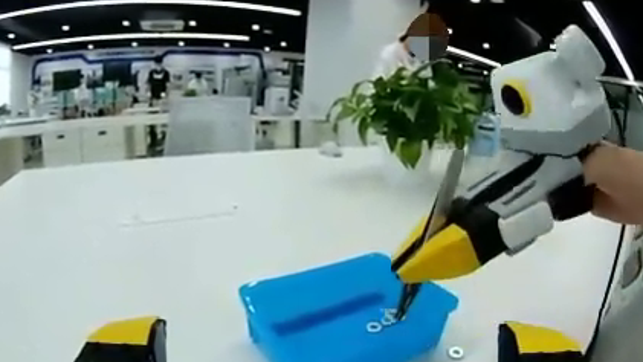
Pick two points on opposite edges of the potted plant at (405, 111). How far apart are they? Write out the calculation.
Actual span ≈ 21.6 cm
Edges: (391, 76), (423, 155)
Apparent span = √((423 − 391)² + (155 − 76)²) = 85 px
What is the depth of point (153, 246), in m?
0.424
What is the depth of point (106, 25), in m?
3.995
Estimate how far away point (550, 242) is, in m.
0.494
